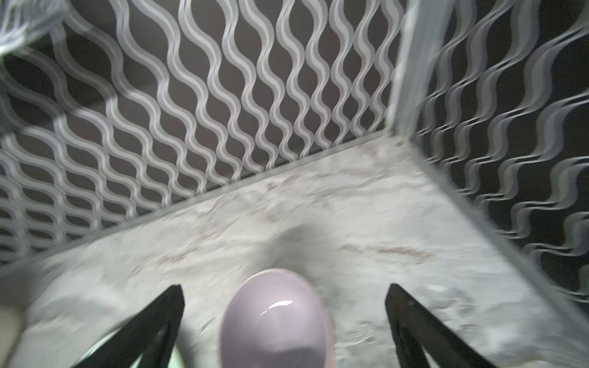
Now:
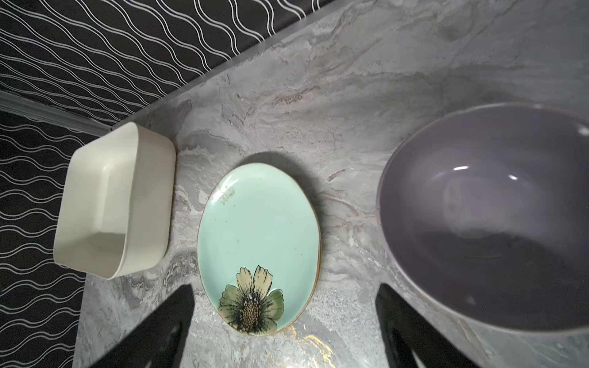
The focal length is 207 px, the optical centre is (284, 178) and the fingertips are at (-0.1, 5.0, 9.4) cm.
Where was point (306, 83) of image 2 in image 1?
[189, 246]
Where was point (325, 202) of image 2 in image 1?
[196, 355]
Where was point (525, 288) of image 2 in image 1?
out of view
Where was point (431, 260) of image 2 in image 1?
out of view
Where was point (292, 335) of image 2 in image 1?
out of view
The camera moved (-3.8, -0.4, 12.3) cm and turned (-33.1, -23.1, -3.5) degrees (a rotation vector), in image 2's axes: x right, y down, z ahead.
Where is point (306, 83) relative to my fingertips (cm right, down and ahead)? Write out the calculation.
Match in image 1: (189, 246)
Lens distortion: small, but non-square pixels can throw off triangulation
Estimated depth ≈ 28.7 cm
Right of the camera ≈ 3.1 cm
Down from the camera ≈ -12.3 cm
Offset = (right, down, depth) - fingertips = (3.1, -12.3, 28.7) - (-0.1, 5.0, 9.4) = (3.2, -17.3, 19.3) cm
Between the fingers? no
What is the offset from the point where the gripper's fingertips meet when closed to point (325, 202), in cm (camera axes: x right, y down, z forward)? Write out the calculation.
Match in image 1: (196, 355)
Lens distortion: small
Corrected for the turn = (196, 355) rotated by (33.1, 23.1, 3.5) degrees = (291, 197)
Disparity in x = 291 - 325 = -34 px
Pixels from centre = 291 - 284 = 7 px
Depth = (focal length * move right - pixels from centre * move ahead) / disparity = (207 * (-3.8) - 7 * 12.3) / (-34) = (-786.6 - 86.1) / (-34) = -872.7 / (-34) = 25.7 cm
Right of the camera ≈ 5.2 cm
Down from the camera ≈ 2.8 cm
Offset = (right, down, depth) - fingertips = (5.2, 2.8, 25.7) - (-0.1, 5.0, 9.4) = (5.3, -2.2, 16.3) cm
Between the fingers? no
